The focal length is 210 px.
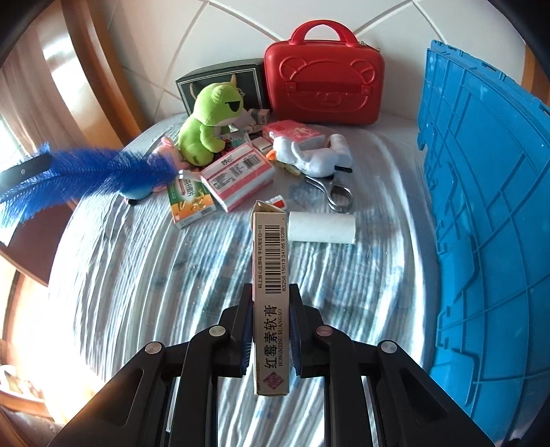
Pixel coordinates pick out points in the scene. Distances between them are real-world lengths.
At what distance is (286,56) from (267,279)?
497 mm

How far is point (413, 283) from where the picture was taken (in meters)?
0.271

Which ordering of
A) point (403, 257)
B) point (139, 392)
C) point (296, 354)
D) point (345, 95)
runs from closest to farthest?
point (139, 392) → point (296, 354) → point (403, 257) → point (345, 95)

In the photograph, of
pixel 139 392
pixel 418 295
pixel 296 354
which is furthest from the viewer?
pixel 418 295

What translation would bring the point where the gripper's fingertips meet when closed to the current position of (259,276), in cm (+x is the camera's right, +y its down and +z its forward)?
(-0.8, -1.6, -2.5)

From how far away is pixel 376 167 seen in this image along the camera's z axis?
41.0 centimetres

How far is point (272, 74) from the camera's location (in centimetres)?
40.0

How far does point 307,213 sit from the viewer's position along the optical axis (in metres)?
0.316

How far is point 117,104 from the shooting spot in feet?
1.893

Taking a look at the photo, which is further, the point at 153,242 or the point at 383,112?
the point at 383,112

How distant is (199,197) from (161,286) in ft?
0.602

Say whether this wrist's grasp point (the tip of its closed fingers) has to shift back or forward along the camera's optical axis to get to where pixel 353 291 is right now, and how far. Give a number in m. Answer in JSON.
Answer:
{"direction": "forward", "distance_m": 0.158}

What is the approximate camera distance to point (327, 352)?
69 millimetres

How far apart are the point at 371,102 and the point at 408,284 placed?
1.470ft

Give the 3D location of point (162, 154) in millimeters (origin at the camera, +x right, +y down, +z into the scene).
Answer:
(-250, -180, 409)

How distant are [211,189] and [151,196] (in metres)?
0.205

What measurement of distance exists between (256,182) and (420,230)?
31.0 cm

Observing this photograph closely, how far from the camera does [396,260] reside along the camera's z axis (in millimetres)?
298

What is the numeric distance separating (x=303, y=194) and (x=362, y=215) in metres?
0.117

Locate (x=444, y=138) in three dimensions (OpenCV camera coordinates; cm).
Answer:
(24.0, -13.7, 20.6)

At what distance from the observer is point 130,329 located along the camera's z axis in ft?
0.931

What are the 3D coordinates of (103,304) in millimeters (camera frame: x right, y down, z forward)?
(-345, 140, 313)

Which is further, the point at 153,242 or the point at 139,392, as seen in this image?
the point at 153,242

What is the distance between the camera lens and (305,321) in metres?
0.084

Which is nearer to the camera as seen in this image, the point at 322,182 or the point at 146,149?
the point at 322,182

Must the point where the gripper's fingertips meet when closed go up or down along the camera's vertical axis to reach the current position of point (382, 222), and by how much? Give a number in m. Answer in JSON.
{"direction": "up", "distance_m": 0.059}

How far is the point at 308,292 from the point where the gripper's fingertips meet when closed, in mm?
180
